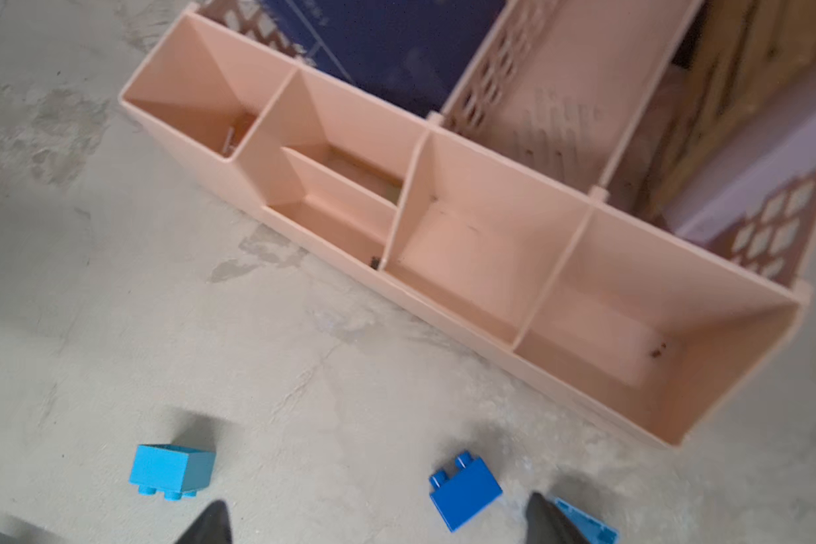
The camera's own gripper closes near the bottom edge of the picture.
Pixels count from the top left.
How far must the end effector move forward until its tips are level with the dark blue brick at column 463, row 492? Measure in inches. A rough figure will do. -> 4
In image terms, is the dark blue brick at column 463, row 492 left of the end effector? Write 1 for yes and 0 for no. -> 0
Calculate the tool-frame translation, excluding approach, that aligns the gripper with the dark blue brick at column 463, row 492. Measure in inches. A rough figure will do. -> right: 2, then down: 4
